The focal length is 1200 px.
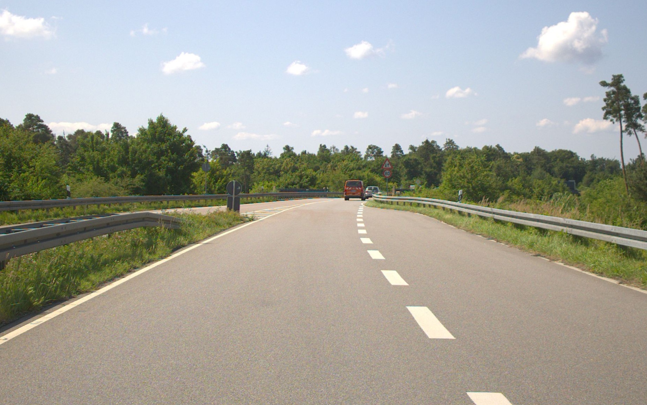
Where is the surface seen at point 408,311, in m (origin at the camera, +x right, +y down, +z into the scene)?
(0.99, 1.27, 14.11)

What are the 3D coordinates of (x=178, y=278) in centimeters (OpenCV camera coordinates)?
(-221, 115, 1833)

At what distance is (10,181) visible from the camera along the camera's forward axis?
55.1 metres

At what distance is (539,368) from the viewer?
9932 millimetres

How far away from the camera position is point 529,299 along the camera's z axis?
1588 centimetres

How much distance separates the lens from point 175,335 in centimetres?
1174

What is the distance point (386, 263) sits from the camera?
22161 millimetres

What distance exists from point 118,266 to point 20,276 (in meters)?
3.94

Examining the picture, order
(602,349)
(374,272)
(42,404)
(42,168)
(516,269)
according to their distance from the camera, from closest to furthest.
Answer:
(42,404), (602,349), (374,272), (516,269), (42,168)

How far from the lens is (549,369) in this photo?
32.6 ft

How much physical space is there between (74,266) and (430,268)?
7263mm

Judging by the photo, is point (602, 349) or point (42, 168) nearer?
point (602, 349)

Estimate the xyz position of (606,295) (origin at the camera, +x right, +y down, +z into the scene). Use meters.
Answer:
(3.87, 1.26, 16.46)

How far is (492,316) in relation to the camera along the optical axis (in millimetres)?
13865

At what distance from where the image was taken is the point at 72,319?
12986mm

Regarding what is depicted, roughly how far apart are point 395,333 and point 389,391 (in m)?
3.29

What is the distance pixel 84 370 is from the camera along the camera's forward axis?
9.46m

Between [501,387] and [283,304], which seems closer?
[501,387]

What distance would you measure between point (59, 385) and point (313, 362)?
2.25 meters

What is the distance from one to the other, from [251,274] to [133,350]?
862 cm

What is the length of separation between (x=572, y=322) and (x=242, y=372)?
5159 millimetres

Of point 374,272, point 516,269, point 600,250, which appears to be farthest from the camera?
point 600,250

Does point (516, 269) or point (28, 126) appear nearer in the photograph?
point (516, 269)
